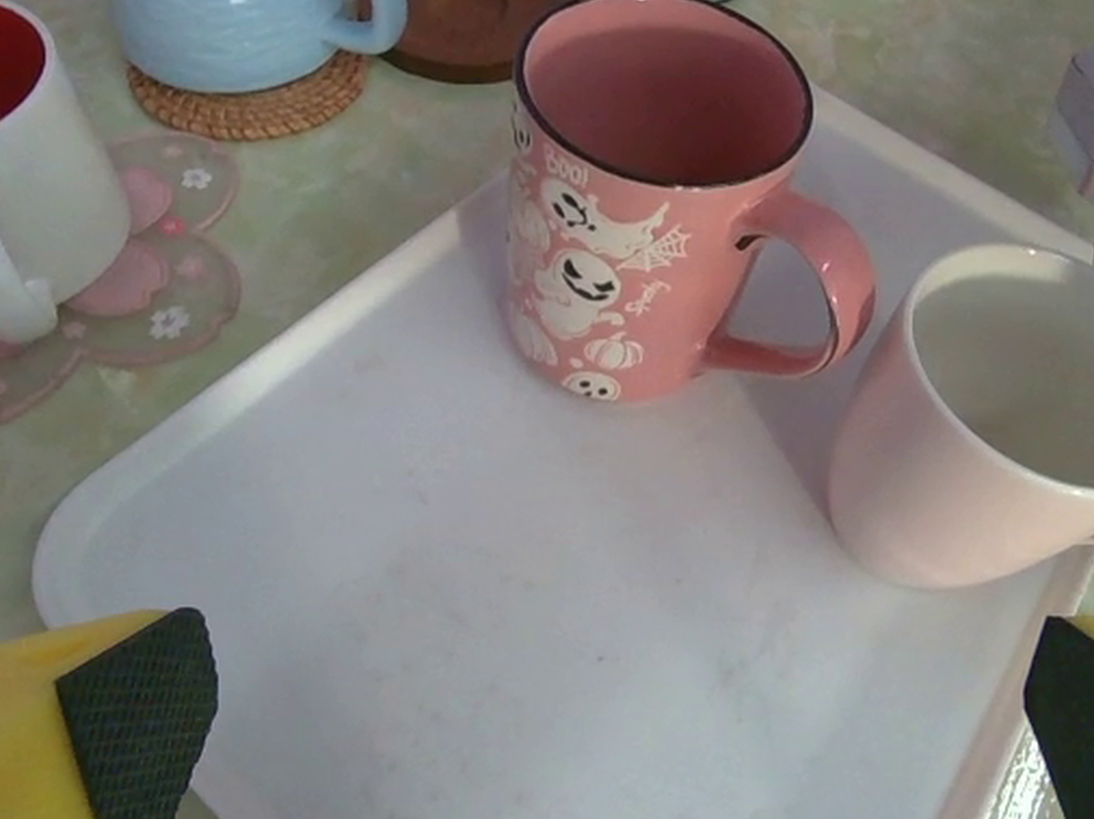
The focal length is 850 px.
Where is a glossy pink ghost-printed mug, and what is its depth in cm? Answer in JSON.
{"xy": [662, 119], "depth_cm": 29.4}
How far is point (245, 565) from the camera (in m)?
0.27
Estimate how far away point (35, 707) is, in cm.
6.8
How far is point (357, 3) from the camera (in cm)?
42.4
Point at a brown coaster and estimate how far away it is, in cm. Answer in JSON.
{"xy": [292, 109], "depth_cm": 38.1}
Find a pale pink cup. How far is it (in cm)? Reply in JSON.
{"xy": [1028, 403], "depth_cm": 27.1}
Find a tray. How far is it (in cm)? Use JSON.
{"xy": [524, 619], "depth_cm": 26.7}
